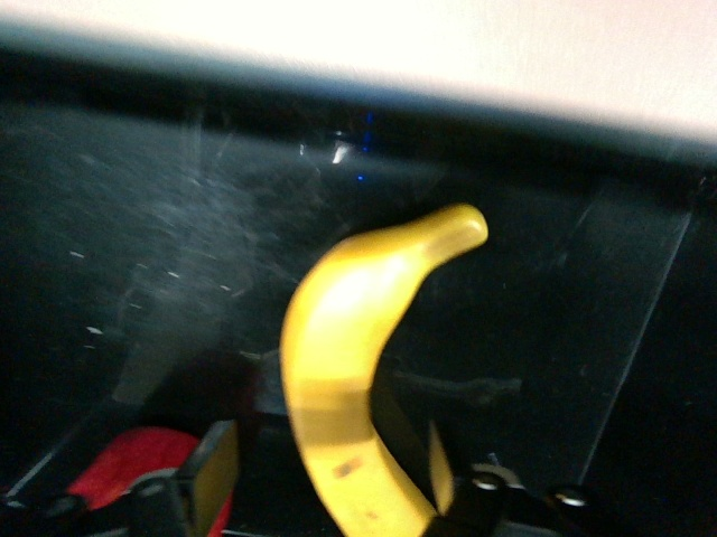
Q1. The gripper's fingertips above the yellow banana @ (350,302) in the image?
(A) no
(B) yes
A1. (A) no

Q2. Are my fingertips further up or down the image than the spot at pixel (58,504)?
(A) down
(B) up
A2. (B) up

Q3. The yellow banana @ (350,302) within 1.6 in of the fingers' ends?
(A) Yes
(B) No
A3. (B) No

